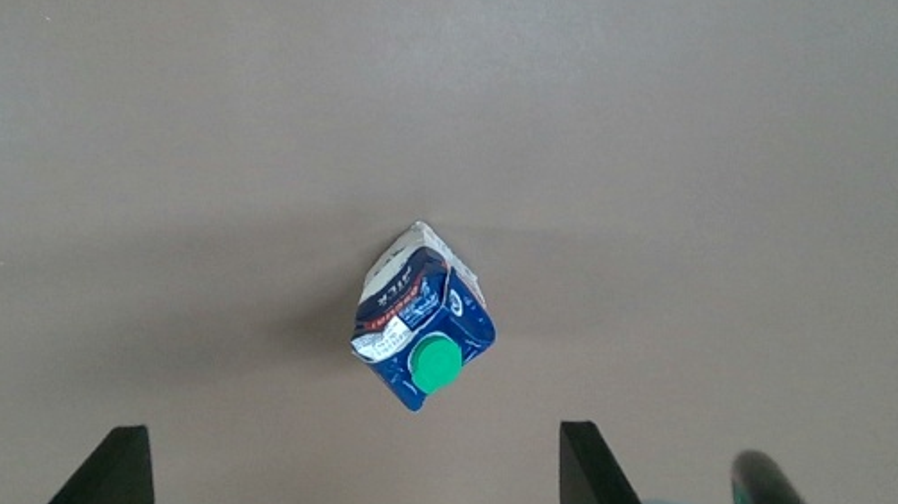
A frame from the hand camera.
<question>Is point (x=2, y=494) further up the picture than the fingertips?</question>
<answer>No.</answer>
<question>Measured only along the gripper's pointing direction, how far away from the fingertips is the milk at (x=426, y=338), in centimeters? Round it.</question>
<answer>That'd be 26 cm.</answer>
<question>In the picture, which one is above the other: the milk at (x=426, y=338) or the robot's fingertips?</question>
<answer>In the picture, the milk at (x=426, y=338) is above the robot's fingertips.</answer>
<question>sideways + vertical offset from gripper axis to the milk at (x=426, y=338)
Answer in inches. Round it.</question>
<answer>Move the gripper 1 in to the right and 3 in down.</answer>
